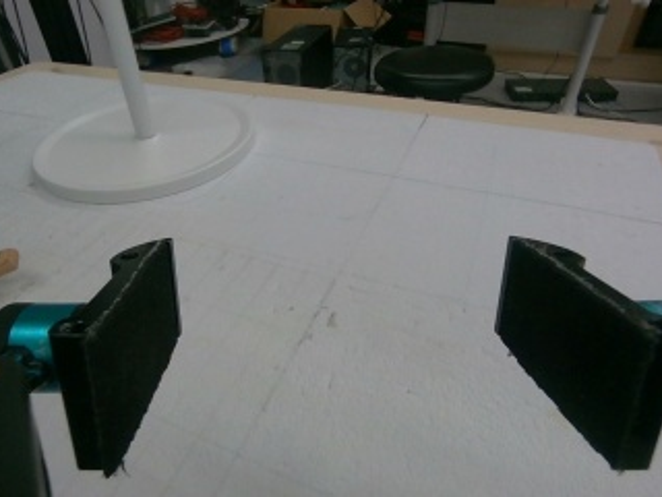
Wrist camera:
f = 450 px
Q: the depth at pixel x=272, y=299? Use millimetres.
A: 264 millimetres
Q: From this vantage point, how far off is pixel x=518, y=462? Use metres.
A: 0.192 metres
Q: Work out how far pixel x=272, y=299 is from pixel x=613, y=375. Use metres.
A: 0.207 metres
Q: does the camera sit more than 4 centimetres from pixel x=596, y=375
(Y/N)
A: Y
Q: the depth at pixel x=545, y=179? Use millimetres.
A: 365 millimetres
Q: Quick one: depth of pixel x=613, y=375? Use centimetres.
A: 7.3 centimetres
